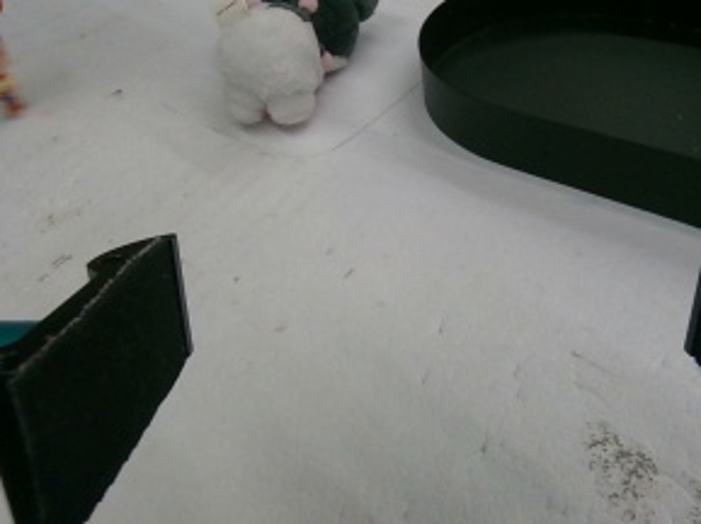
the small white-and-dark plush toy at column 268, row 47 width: 48 mm
